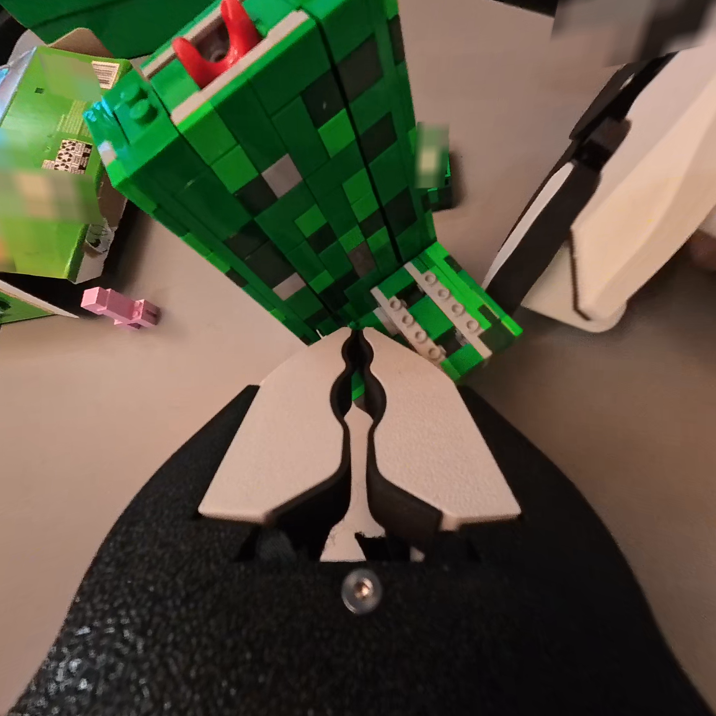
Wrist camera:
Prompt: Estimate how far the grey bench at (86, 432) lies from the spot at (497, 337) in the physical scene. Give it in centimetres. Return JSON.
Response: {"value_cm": 27.5}

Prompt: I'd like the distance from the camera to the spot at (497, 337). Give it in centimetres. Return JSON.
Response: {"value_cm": 11.6}

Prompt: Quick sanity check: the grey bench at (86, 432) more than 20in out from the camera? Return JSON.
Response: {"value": false}

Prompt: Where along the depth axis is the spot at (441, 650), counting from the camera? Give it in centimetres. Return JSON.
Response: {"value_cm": 4.4}

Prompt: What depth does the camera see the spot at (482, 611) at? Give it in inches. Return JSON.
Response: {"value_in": 1.9}

